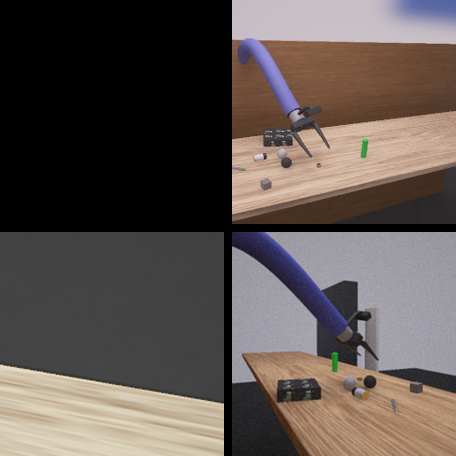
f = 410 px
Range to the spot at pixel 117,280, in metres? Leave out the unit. 1.68
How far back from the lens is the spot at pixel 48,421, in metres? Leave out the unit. 0.26
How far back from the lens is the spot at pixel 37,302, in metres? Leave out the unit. 1.60
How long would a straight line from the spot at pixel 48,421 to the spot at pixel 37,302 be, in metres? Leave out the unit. 1.38
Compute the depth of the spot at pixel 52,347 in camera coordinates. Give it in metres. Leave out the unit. 1.44
